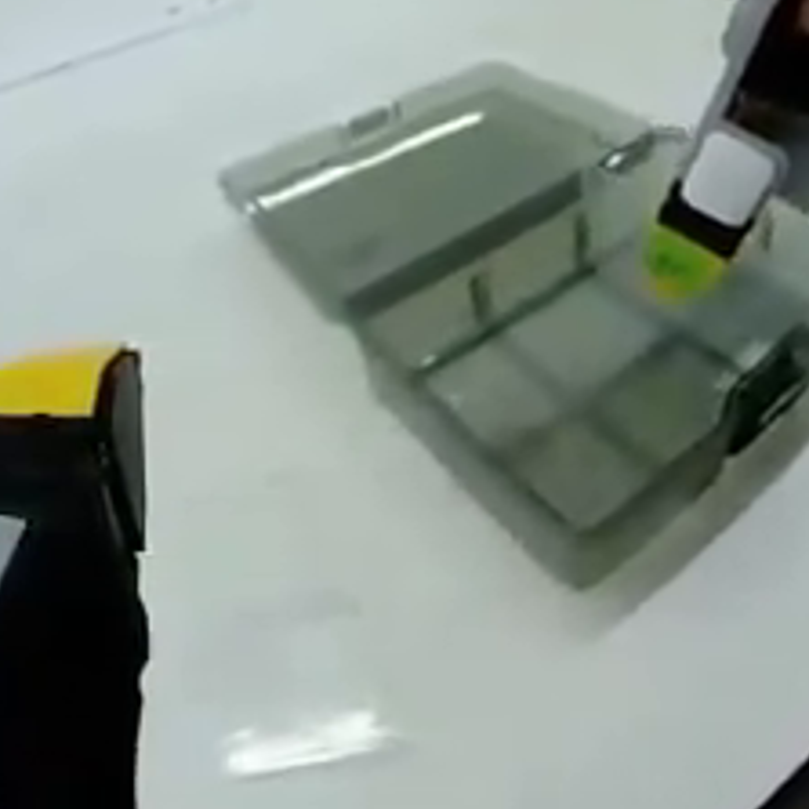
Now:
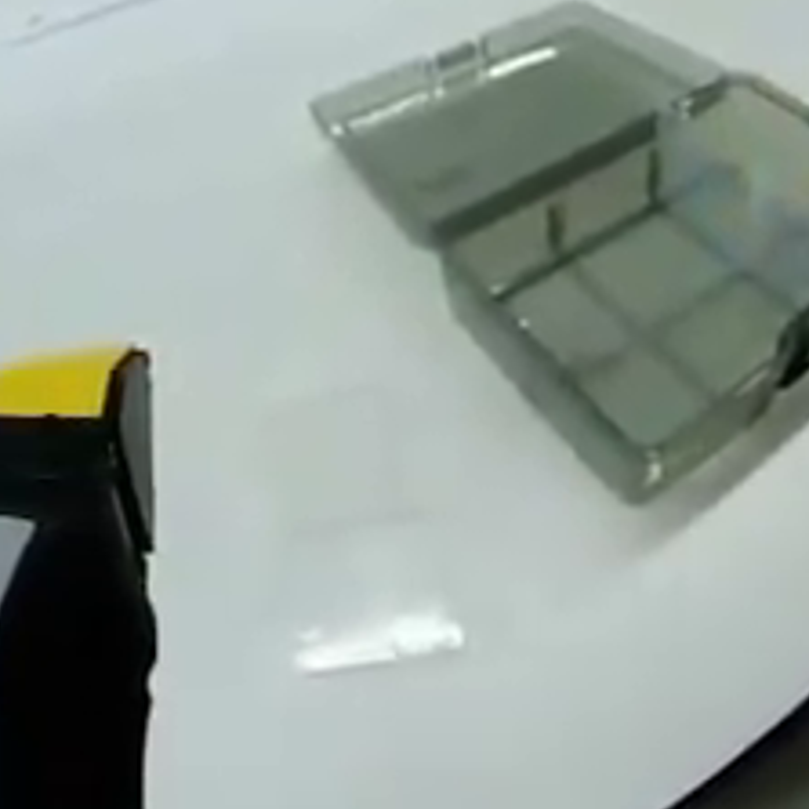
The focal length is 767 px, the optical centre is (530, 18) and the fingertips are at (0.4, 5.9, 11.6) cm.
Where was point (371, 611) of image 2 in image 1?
[303, 710]
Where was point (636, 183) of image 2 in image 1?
[563, 247]
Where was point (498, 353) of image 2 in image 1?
[423, 434]
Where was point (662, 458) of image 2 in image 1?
[604, 539]
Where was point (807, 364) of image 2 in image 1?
[756, 429]
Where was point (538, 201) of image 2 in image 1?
[460, 270]
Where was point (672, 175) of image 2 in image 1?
[601, 237]
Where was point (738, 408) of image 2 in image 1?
[684, 479]
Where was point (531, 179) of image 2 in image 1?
[451, 247]
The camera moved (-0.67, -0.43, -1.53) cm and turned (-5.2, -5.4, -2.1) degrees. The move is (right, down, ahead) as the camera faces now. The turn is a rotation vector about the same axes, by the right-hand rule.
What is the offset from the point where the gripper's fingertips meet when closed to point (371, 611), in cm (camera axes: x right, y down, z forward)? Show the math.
Match in image 1: (303, 710)
Lens distortion: too large to triangulate
Depth by eye ≈ 16.9 cm
Right of the camera ≈ -4.6 cm
Down from the camera ≈ 17.2 cm
From the fingertips = (right, down, depth) - fingertips = (-4.6, 17.2, 16.9) - (0.4, 5.9, 11.6) = (-5.0, 11.3, 5.3) cm
If I closed now, would that point be between the fingertips? no
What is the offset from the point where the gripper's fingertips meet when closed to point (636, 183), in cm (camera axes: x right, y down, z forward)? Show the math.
Match in image 1: (563, 247)
Lens distortion: too large to triangulate
Depth by eye ≈ 31.2 cm
Right of the camera ≈ 4.4 cm
Down from the camera ≈ 6.9 cm
From the fingertips = (right, down, depth) - fingertips = (4.4, 6.9, 31.2) - (0.4, 5.9, 11.6) = (4.0, 1.0, 19.6) cm
If I closed now, would that point be between the fingertips? no
